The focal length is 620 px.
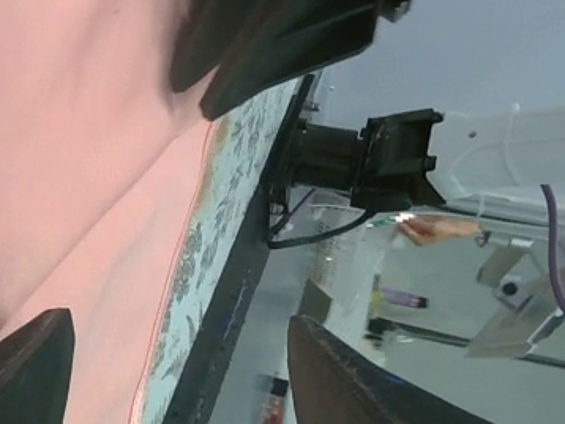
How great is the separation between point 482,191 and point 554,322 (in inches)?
17.91

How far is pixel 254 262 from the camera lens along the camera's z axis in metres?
0.57

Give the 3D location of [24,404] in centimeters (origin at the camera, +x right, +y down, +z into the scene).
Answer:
(-4.4, 3.3, 9.9)

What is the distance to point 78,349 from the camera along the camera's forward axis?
0.698 feet

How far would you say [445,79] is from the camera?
34.02 inches

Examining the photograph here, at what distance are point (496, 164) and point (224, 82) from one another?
1.136 ft

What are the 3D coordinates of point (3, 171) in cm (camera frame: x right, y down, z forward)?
(-7.1, -1.1, 15.0)

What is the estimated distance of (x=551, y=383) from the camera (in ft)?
9.89

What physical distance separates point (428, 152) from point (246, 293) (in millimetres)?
200

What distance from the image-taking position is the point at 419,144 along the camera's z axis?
57.3 centimetres

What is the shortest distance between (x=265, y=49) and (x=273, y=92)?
0.26 m

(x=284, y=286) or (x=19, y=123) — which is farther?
(x=284, y=286)

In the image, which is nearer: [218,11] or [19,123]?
[19,123]

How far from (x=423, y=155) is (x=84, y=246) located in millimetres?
412

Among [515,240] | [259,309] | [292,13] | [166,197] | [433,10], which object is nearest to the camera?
[292,13]

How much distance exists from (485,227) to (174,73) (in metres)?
0.79

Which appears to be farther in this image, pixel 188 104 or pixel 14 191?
pixel 188 104

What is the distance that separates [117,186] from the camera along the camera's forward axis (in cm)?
21.8

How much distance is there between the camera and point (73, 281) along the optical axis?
20.0cm

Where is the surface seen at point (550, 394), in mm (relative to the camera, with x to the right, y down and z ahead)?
(1214, 843, 2994)

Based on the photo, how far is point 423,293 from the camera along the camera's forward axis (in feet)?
10.12

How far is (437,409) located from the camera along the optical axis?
92 millimetres

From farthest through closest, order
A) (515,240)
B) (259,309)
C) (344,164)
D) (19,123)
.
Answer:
(515,240)
(259,309)
(344,164)
(19,123)
